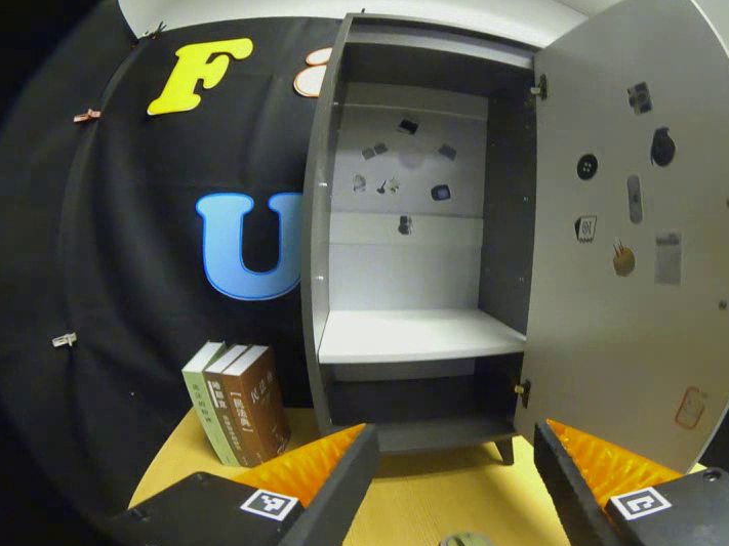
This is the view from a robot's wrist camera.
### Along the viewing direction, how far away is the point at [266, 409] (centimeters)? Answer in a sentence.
The point at [266, 409] is at a depth of 57 cm.

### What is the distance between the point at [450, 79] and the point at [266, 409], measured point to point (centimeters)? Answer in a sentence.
The point at [266, 409] lies at a distance from the point at [450, 79] of about 87 cm.

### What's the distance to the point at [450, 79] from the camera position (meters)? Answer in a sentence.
From the viewpoint of this photo, the point at [450, 79] is 0.61 m away.

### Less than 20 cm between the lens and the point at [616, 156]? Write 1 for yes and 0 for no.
0

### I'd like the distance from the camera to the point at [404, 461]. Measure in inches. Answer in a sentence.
The point at [404, 461] sits 22 in from the camera.

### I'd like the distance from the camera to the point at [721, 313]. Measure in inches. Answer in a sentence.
The point at [721, 313] appears at a camera distance of 6 in.

